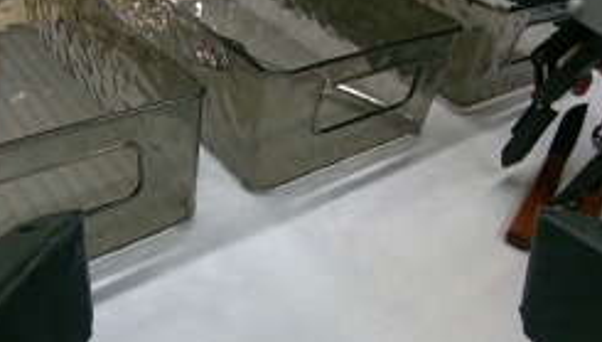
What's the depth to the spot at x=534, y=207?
It's about 31.9cm away.

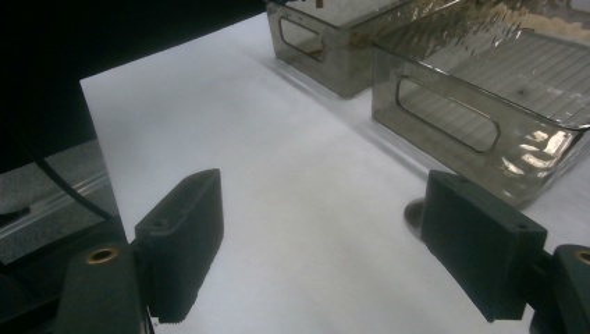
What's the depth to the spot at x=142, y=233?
It's about 6.5cm away.

